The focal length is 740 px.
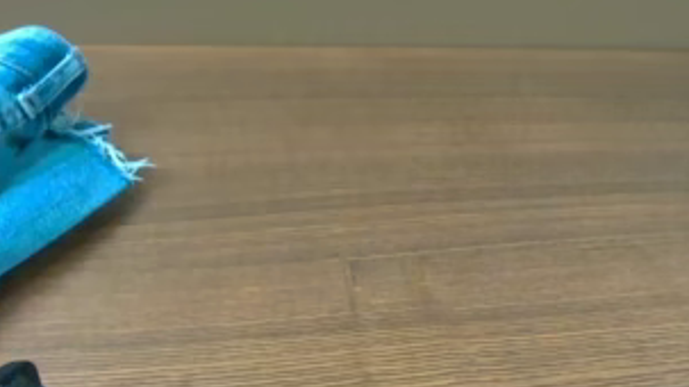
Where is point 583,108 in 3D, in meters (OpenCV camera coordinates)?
(0.184, -0.066, 0.552)

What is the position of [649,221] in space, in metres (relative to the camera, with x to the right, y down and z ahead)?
(0.184, 0.017, 0.432)

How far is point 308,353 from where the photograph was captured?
336 millimetres

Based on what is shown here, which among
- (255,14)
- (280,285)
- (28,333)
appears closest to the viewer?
(28,333)

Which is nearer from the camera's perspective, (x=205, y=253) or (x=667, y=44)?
(x=205, y=253)

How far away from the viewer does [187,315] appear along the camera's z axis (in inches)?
13.93

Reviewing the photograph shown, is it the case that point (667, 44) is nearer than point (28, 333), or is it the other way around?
point (28, 333)

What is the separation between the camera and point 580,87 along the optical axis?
1.899ft

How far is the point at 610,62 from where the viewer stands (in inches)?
24.67

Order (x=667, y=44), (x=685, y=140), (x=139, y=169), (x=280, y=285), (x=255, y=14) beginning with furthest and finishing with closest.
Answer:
(x=667, y=44) > (x=255, y=14) > (x=685, y=140) > (x=139, y=169) > (x=280, y=285)

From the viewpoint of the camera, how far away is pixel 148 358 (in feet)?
1.09

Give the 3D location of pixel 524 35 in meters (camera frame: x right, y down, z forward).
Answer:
(0.160, -0.140, 0.636)

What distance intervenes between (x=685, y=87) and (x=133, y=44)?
1.491 ft

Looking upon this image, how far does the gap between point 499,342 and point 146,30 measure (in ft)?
1.28

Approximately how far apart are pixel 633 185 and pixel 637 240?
59mm

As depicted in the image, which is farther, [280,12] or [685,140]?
[280,12]

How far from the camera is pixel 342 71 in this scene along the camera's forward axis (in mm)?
576

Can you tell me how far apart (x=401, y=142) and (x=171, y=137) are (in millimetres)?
148

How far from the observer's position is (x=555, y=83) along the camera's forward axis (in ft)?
1.92

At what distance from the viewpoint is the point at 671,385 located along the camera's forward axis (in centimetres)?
32.7

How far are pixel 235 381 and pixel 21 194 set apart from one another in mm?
143

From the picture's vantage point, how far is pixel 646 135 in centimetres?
52.0

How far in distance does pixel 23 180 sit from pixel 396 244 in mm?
191
